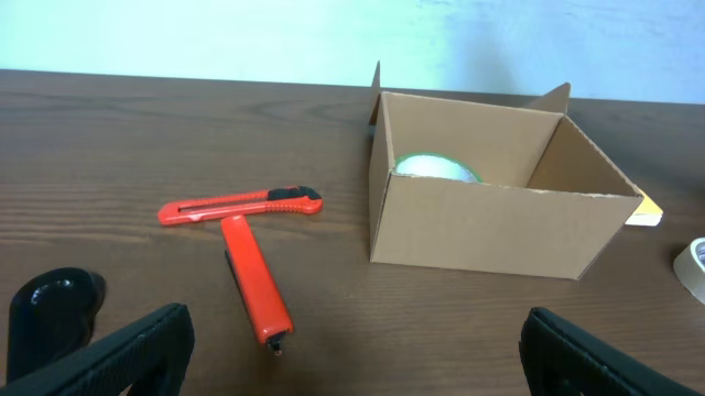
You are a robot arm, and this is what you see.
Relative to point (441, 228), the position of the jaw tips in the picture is lower.
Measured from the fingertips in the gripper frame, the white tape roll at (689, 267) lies 30.3 cm to the right, 12.6 cm down and 19.1 cm forward.
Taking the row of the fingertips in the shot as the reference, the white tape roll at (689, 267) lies above it.
